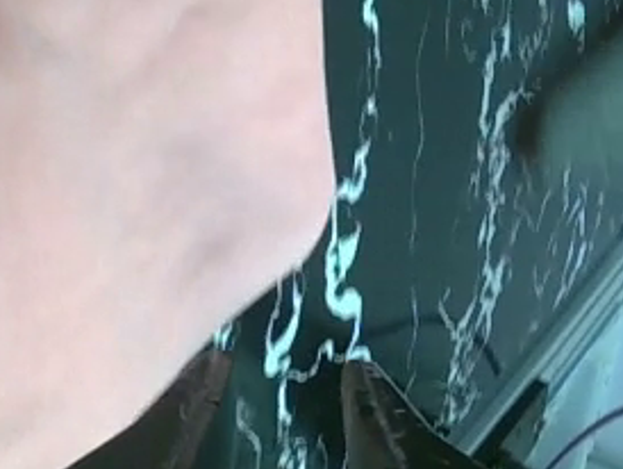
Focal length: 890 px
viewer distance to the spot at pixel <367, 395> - 121 millimeters.
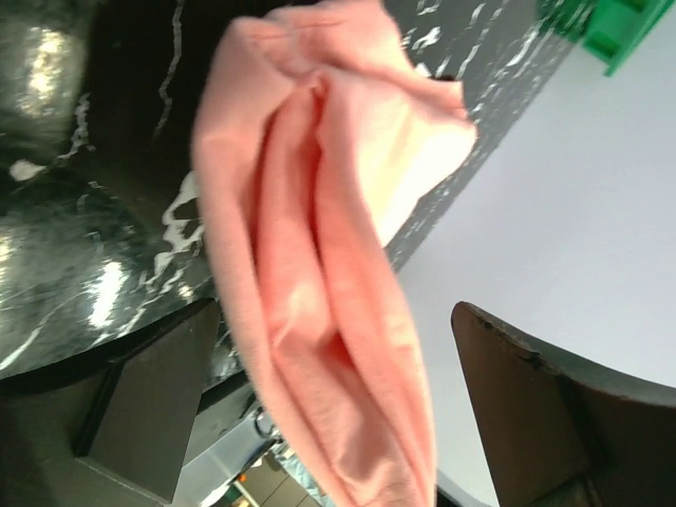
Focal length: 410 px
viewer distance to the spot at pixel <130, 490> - 90 millimeters.
